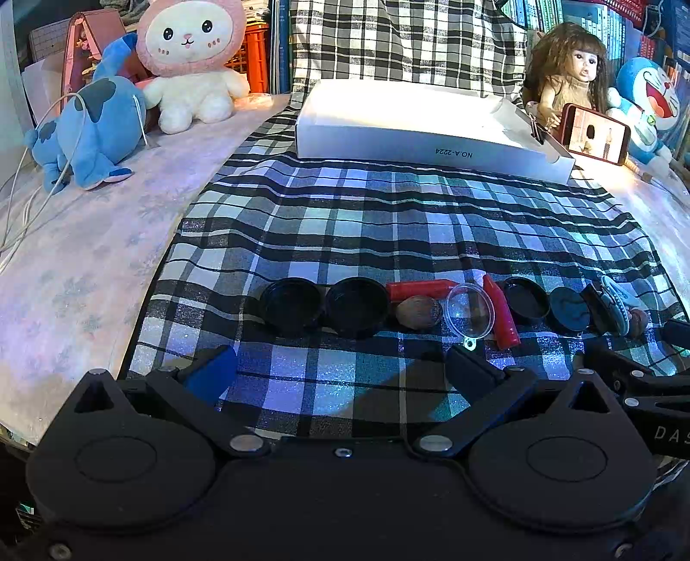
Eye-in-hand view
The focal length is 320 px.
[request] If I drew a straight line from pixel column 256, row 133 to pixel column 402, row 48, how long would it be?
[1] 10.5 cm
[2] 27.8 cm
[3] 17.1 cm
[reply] [2]
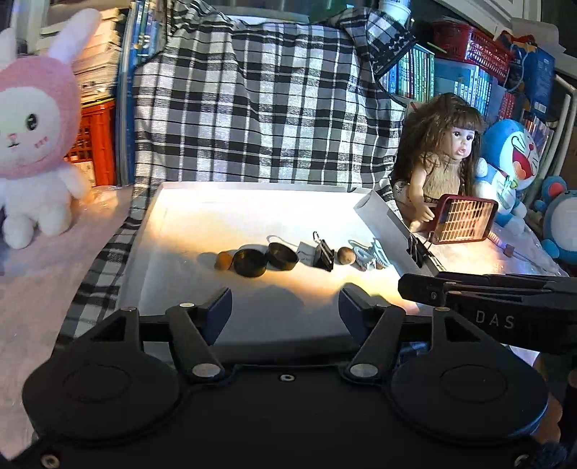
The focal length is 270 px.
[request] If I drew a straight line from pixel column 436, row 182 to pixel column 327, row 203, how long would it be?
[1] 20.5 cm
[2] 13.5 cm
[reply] [1]
